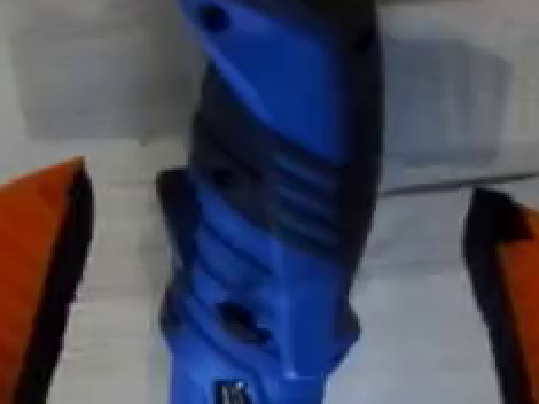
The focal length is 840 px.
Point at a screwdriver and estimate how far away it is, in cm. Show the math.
Location: (269, 230)
Edges: (162, 210), (367, 235)
Size in pixels = √((367 - 162)² + (235 - 210)²) = 207 px
True size ≈ 5.2 cm
Depth = focal length · true size / size in pixels = 840 · 5.2 / 207 = 21.1 cm
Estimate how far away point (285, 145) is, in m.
0.190
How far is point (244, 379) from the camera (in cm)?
22.7
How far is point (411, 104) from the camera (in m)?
0.227
